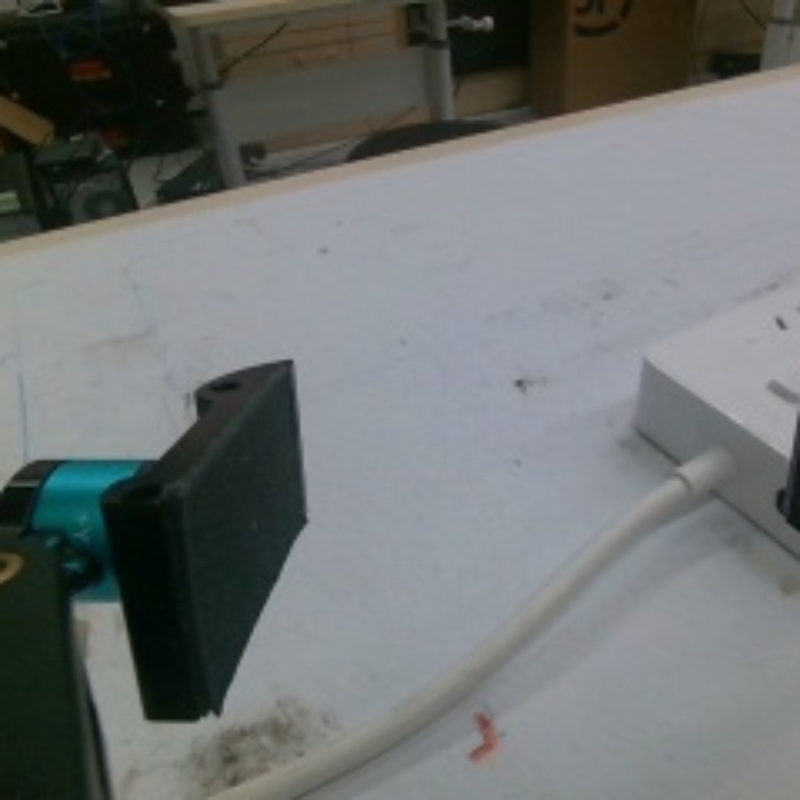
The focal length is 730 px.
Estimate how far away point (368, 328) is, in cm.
31.5
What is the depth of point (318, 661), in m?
0.187
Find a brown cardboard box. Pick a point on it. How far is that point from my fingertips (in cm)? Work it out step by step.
Where the fingertips would meet: at (545, 447), depth ≈ 11.4 cm
Brown cardboard box: at (615, 45), depth ≈ 255.2 cm
Forward = object depth − fingertip depth = 255.2 − 11.4 = 243.8 cm
Right of the fingertips ≈ 45.3 cm
Down from the fingertips ≈ -126.4 cm
Distance = √(forward² + right² + down²) = √(243.8² + 45.3² + (-126.4)²) = 278.3 cm
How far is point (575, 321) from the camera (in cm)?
31.1
